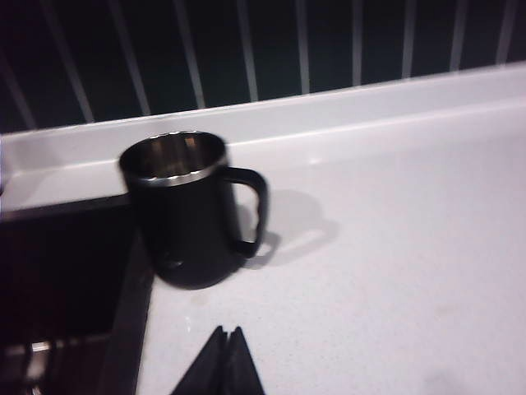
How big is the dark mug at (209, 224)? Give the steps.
True span ≈ 12.9 cm
Endpoints: (178, 132), (226, 275)
Span in the image = √((226 - 178)² + (275 - 132)²) = 151 px
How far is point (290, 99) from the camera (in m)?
0.547
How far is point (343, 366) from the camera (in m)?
0.250
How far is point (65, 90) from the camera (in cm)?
49.8
